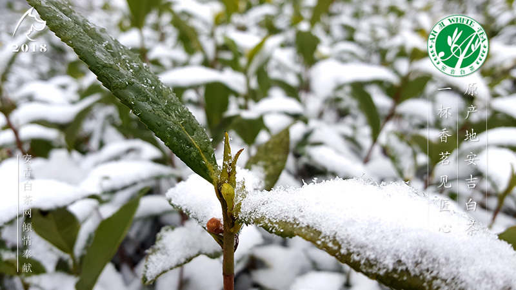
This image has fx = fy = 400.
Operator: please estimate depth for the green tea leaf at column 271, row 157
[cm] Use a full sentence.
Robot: The distance between the lens and the green tea leaf at column 271, row 157 is 17.4 centimetres.
